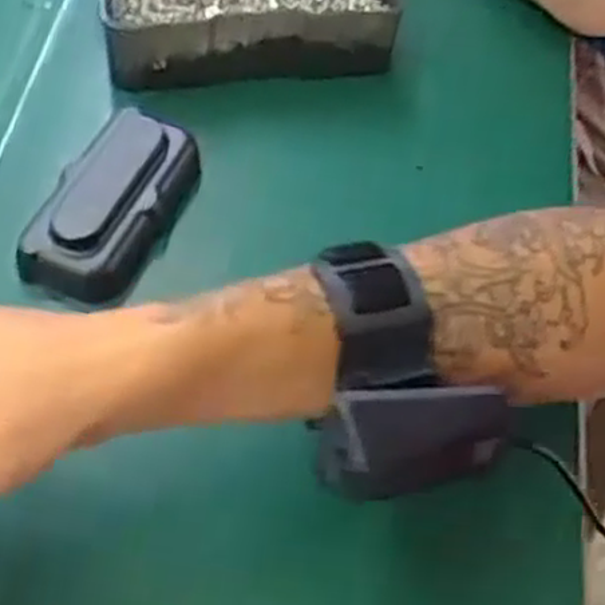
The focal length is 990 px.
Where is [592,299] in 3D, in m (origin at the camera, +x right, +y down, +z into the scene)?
(0.107, -0.001, 0.365)

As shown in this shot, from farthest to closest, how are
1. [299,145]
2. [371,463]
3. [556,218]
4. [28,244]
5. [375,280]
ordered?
[299,145], [28,244], [556,218], [375,280], [371,463]

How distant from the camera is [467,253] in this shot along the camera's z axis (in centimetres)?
36.1

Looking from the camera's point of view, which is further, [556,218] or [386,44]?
[386,44]

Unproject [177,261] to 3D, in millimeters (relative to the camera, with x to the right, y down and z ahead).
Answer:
(-62, -20, 485)

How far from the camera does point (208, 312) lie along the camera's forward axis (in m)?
0.319

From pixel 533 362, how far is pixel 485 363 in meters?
0.018

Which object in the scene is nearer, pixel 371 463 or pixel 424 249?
pixel 371 463

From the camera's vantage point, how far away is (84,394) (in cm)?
29.9

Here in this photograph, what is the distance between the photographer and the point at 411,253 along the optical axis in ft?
1.169

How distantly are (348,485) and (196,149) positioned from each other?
0.239m

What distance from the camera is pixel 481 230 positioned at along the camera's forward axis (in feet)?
1.214

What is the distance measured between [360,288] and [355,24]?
23.7 centimetres

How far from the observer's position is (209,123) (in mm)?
516

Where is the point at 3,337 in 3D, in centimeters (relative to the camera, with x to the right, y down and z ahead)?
(-9.2, 1.1, 30.2)

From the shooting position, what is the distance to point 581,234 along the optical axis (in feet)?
1.221

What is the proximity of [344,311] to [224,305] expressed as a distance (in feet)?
0.138

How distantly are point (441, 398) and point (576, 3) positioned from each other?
0.342 metres

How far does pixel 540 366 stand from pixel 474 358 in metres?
0.026

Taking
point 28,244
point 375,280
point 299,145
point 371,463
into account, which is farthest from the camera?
point 299,145

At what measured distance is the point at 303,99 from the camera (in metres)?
0.549

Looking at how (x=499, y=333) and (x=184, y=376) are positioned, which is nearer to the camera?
(x=184, y=376)

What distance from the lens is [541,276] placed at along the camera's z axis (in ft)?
1.187
